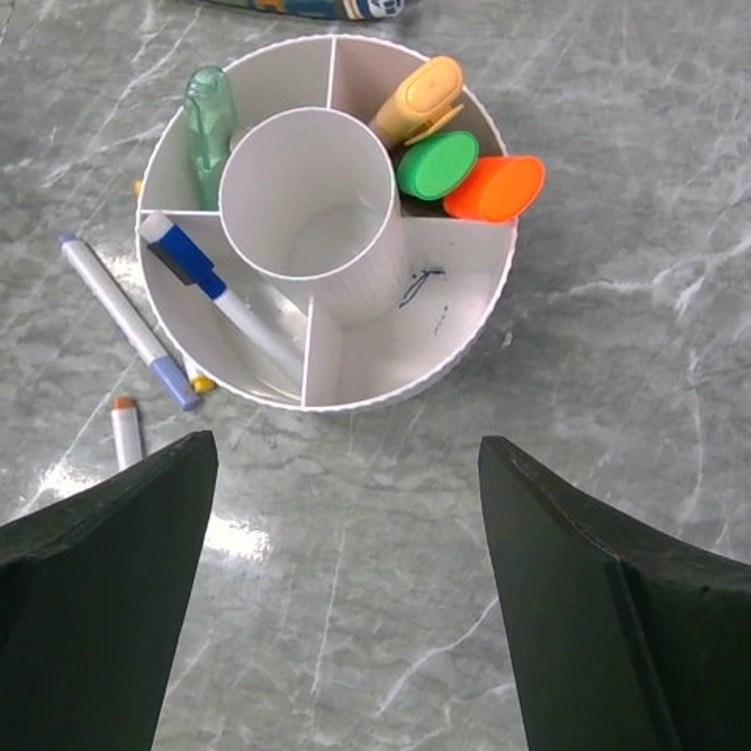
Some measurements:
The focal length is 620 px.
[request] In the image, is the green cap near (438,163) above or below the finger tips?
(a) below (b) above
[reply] (b) above
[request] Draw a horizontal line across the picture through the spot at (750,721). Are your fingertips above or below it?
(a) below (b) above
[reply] (b) above
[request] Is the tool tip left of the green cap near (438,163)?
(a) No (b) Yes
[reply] (b) Yes
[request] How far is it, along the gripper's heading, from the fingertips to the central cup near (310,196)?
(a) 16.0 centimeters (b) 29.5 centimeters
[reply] (a) 16.0 centimeters
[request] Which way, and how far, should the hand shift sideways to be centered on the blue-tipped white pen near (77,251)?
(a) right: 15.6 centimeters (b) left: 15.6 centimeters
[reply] (b) left: 15.6 centimeters
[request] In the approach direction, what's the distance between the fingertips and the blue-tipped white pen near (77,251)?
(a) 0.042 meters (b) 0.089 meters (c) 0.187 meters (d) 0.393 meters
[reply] (c) 0.187 meters
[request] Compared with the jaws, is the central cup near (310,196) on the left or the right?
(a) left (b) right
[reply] (a) left
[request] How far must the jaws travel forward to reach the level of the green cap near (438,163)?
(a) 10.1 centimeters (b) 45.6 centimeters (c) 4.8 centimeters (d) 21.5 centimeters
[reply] (a) 10.1 centimeters
